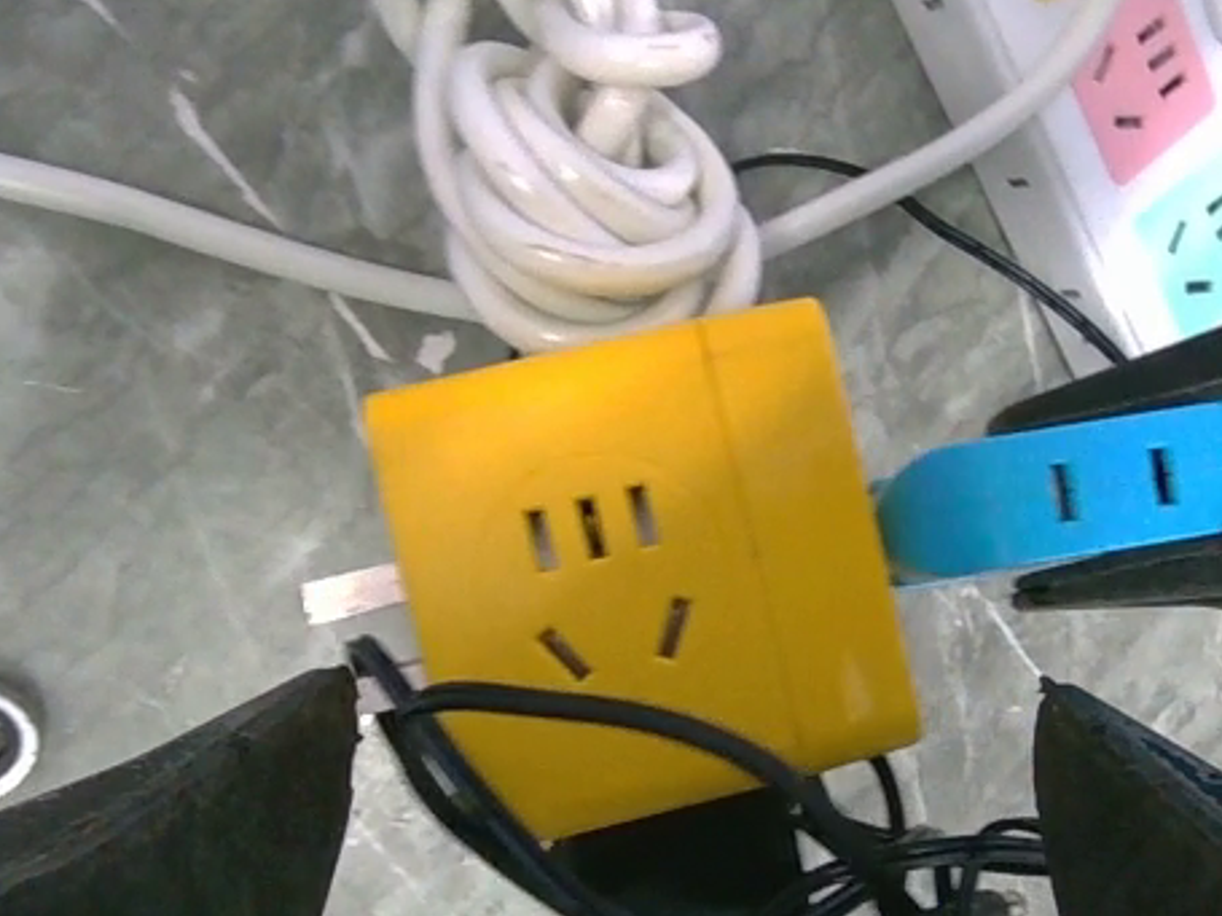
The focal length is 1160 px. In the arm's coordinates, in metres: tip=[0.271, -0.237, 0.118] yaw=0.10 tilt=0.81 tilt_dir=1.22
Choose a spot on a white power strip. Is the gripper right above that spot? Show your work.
White power strip: pixel (1175, 186)
Going straight down, the gripper lands at: (693, 699)
Gap right in the image ~ 0.144 m
Gap up in the image ~ 0.081 m
Image right, in the arm's axes = (cos(yaw), sin(yaw)) = (cos(0.10), sin(0.10)) = (0.995, 0.100)
Image up, in the arm's axes = (-sin(yaw), cos(yaw)) = (-0.100, 0.995)
Move = gap right * image right + gap up * image up = 0.144 * (0.995, 0.100) + 0.081 * (-0.100, 0.995) = (0.135, 0.095) m
New position = tip + move = (0.271, -0.237) + (0.135, 0.095) = (0.406, -0.142) m
Length of the move = sqrt(0.135**2 + 0.095**2) = 0.165 m
Lined up (within 0.02 m)? 0.165 >= 0.02, so no
